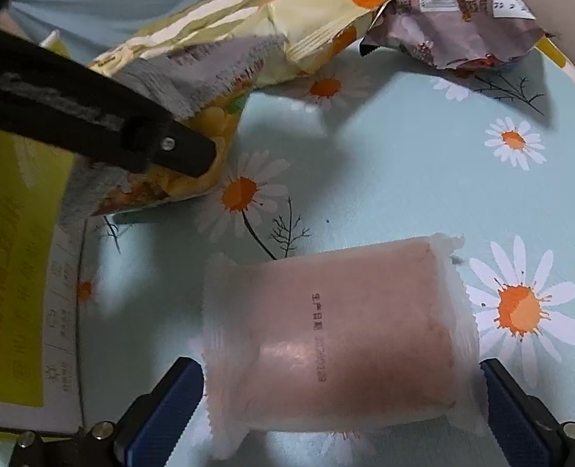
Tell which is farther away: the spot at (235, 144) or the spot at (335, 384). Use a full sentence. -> From the camera's viewpoint, the farther of the spot at (235, 144) and the spot at (335, 384) is the spot at (235, 144).
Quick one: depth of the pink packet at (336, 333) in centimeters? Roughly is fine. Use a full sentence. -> The distance from the camera to the pink packet at (336, 333) is 10 centimeters.
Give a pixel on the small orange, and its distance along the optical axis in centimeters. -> This photo doesn't show any small orange.
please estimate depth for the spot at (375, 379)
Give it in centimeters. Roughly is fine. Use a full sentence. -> The range from the camera to the spot at (375, 379) is 9 centimeters.
